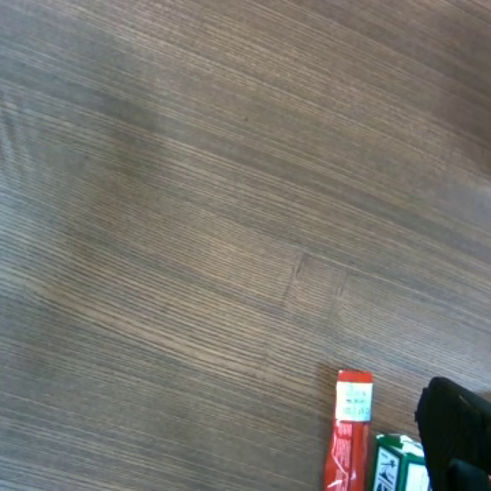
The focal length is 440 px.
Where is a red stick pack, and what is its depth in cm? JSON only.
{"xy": [351, 434], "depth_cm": 30.6}
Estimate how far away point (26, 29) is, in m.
0.304
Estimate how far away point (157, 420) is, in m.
0.286
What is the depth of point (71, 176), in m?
0.296
